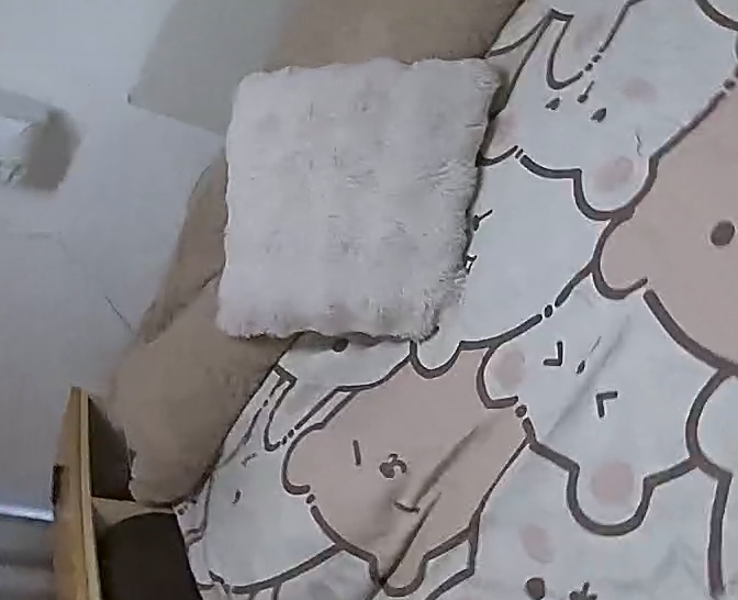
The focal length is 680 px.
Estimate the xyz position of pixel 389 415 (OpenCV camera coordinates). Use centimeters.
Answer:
(2.5, 14.1, 81.5)

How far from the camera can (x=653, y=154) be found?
618 millimetres

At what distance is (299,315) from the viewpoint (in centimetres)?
87.8

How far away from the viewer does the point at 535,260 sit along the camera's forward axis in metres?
0.718

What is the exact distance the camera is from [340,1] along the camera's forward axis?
3.346 ft

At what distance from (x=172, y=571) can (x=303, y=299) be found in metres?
0.464

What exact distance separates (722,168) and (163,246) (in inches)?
39.37

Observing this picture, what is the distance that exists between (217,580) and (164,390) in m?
0.309

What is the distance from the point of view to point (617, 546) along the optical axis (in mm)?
511

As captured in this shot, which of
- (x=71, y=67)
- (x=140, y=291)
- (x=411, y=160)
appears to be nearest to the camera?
(x=411, y=160)

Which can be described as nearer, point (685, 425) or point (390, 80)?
point (685, 425)

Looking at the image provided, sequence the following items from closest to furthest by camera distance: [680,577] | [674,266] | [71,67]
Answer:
[680,577] < [674,266] < [71,67]

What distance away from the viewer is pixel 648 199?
1.986 feet

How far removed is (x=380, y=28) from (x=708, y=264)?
0.633m

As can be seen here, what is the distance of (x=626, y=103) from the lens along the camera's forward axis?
0.673 meters

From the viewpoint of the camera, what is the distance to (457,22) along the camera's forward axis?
91.6cm

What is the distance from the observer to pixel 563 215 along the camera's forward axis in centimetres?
70.0

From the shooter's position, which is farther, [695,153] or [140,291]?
[140,291]

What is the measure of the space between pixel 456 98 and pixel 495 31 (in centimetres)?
16.9

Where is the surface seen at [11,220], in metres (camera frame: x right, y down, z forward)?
(-0.664, -0.187, 1.124)

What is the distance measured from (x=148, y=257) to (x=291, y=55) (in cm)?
45.7

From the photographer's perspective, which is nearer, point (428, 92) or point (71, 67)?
point (428, 92)

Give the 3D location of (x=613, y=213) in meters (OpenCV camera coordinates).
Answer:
(0.236, -0.093, 0.640)
